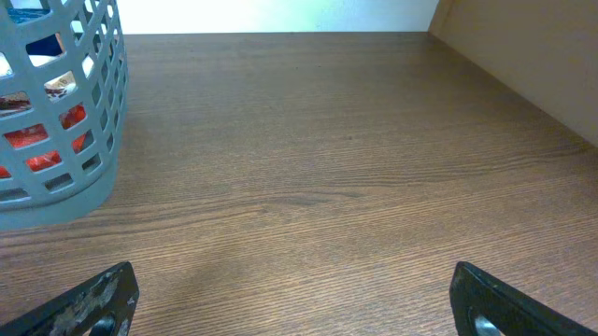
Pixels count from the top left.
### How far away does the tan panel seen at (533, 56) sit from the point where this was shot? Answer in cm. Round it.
49 cm

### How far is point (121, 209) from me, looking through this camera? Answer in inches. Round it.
10 in

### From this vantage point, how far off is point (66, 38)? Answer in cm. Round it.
18 cm

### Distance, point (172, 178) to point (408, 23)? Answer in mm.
624 mm

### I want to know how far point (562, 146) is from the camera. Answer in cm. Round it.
41 cm

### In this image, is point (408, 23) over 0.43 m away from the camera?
yes

